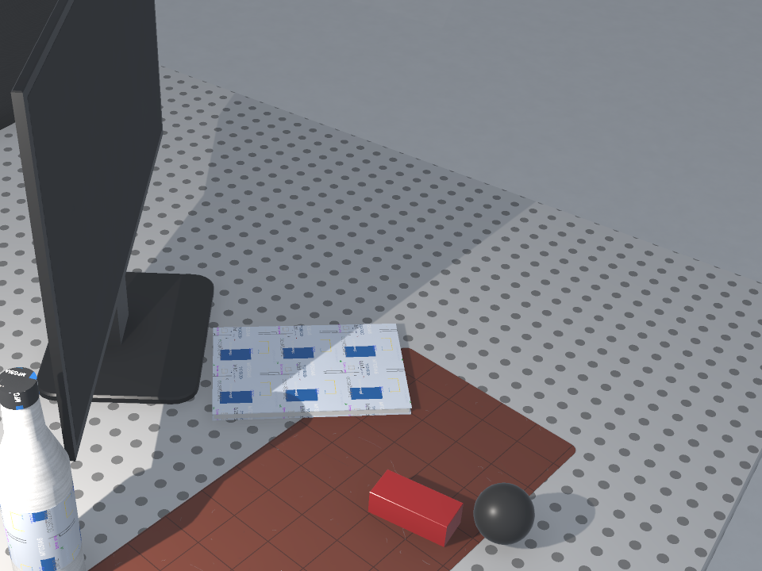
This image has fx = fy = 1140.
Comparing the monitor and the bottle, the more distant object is the monitor.
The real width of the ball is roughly 2.2 inches.
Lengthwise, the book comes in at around 8.1 inches.
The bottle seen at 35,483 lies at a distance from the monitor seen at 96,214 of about 10.2 inches.
